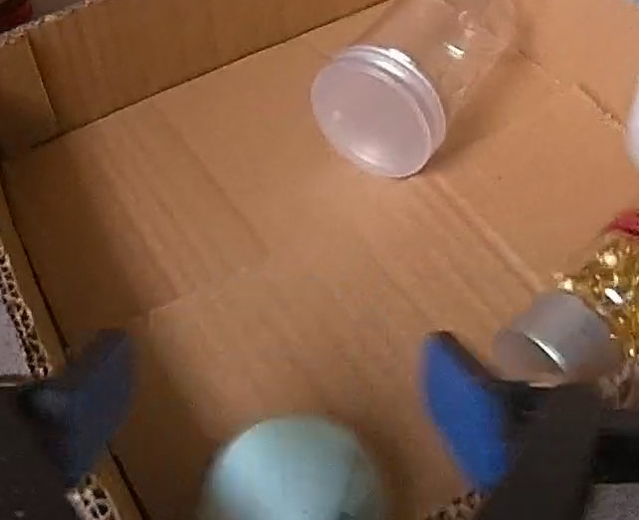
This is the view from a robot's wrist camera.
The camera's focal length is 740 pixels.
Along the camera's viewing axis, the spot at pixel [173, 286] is 10 inches out.
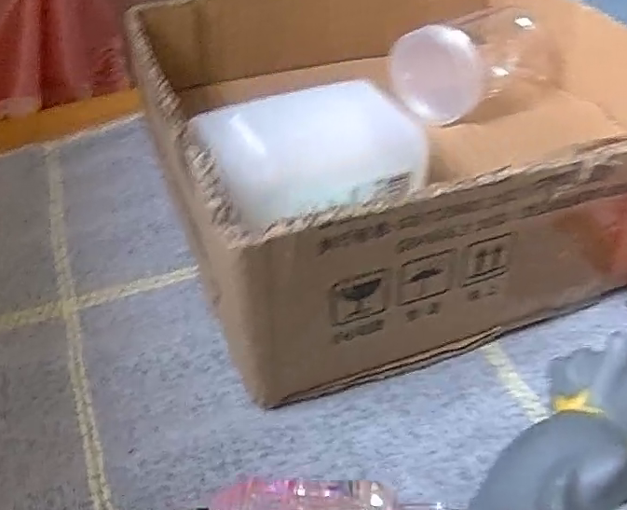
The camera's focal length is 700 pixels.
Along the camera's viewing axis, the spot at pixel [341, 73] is 17 inches out.
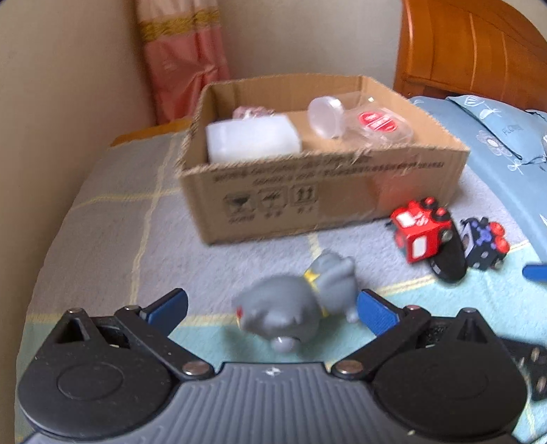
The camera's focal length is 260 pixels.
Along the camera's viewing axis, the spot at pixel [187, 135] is 8 inches out.
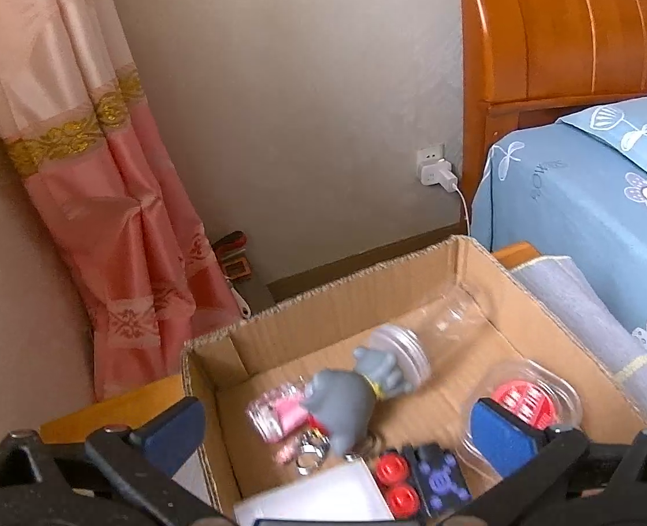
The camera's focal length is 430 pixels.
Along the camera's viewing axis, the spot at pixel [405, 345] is 11 inches out.
